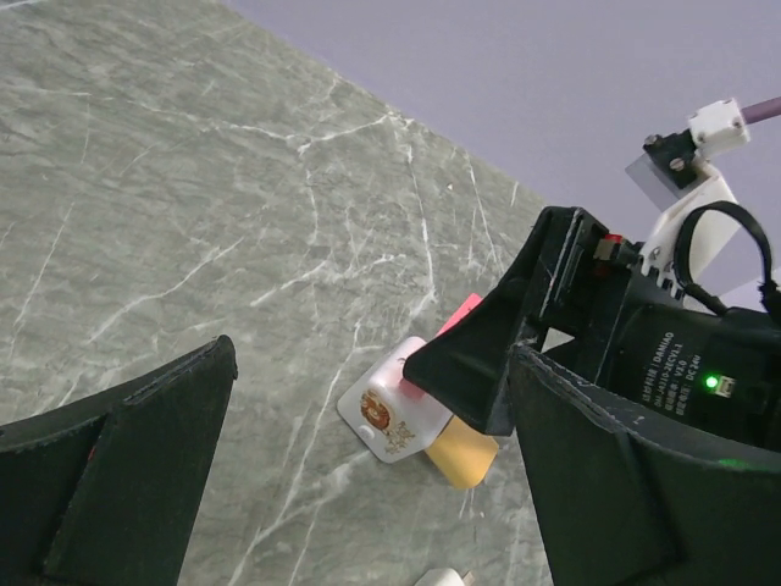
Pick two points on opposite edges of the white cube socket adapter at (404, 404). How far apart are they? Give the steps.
Physical size: about 5.8 cm
Edge pixels: (372, 367), (434, 438)
Size in the image = sqrt((434 - 372)^2 + (438 - 367)^2) = 94 px
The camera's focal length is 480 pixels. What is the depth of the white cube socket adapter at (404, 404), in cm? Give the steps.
Depth = focal length * physical size / size in the image = 480 * 5.8 / 94 = 29.6 cm
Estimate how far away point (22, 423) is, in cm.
8.5
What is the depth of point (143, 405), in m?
0.10
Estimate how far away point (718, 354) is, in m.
0.18
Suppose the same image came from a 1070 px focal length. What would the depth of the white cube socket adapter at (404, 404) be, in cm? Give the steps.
Depth = focal length * physical size / size in the image = 1070 * 5.8 / 94 = 66.0 cm
